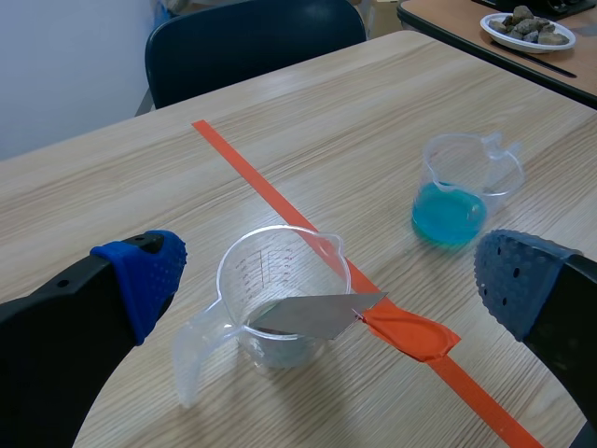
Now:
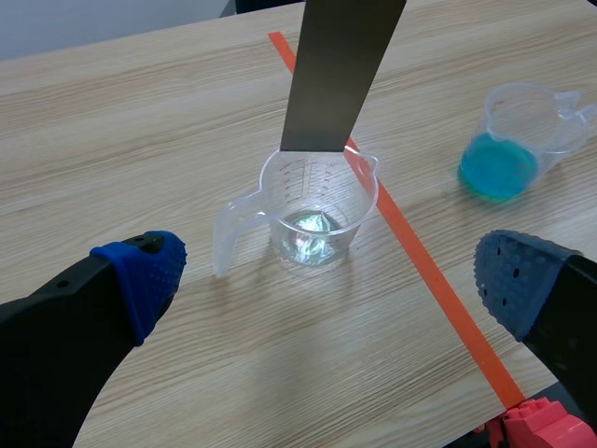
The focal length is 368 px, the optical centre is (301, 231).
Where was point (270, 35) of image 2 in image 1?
[195, 125]
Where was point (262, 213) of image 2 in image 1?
[227, 325]
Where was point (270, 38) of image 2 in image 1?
[195, 128]
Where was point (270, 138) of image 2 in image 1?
[214, 229]
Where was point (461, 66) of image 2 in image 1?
[384, 125]
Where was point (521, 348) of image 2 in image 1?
[533, 401]
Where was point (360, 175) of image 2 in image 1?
[325, 256]
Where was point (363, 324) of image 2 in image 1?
[364, 419]
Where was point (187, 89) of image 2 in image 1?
[113, 193]
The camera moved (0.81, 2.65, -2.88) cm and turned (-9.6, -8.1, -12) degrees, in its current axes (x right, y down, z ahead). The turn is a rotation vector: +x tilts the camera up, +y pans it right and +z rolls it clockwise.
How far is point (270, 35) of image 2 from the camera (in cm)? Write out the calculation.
In image 1: (195, 125)
Lens distortion: small
Corrected for the turn = (195, 125) rotated by (9.6, 8.1, 12) degrees = (276, 43)
Disparity in y = 43 − 35 = 8 px, too small to triangulate
Depth ≈ 52.3 cm
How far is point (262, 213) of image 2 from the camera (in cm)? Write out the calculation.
In image 1: (227, 325)
Lens distortion: small
Corrected for the turn = (227, 325) rotated by (9.6, 8.1, 12) degrees = (270, 249)
Disparity in y = 249 − 213 = 36 px
Pixels from centre = 249 − 231 = 18 px
Depth = (focal length × move down − pixels from centre × move ahead) / disparity = (368 × 2.65 − 18 × (-2.88)) / 36 = (975.2 − (-51.84)) / 36 = 1027.04 / 36 = 28.5 cm
